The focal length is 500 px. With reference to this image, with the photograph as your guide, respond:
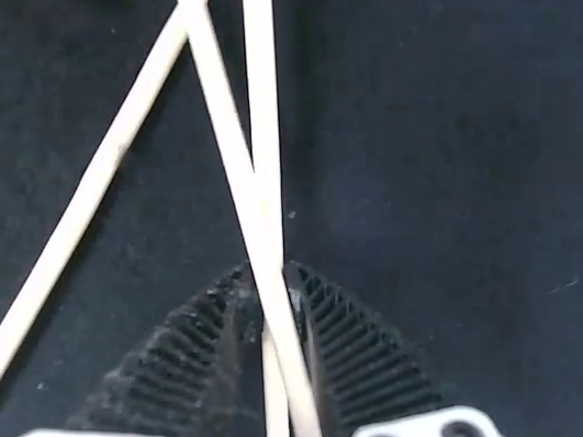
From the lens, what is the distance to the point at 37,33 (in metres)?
0.117

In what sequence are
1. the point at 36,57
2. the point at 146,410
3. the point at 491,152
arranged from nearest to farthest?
the point at 146,410
the point at 36,57
the point at 491,152

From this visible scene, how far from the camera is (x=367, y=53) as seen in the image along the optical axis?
137mm

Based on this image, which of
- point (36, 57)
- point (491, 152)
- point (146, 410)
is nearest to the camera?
point (146, 410)

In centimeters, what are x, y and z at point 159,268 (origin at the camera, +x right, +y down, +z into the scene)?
(-3.4, 1.3, 13.0)

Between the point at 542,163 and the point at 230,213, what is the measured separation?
0.099 meters

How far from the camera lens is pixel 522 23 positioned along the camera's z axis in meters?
0.147

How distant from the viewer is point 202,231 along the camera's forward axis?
5.17 inches

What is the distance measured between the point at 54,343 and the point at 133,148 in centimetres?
5.2

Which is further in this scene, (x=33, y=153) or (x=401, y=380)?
(x=33, y=153)

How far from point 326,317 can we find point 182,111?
0.206ft

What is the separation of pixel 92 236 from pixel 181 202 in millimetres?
23

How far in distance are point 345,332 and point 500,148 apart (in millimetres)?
82

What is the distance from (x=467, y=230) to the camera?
150 millimetres

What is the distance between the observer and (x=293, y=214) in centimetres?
13.7

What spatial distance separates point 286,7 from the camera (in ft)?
0.429

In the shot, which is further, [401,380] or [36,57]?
[36,57]

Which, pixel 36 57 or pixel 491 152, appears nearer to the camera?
pixel 36 57

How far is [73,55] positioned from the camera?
0.393 ft

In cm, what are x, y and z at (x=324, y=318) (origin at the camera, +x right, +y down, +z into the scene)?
(0.7, 2.2, 11.0)

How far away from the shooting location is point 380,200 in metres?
0.143

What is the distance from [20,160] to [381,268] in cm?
9.8

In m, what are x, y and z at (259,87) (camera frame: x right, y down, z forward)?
(-0.008, -0.034, 0.128)
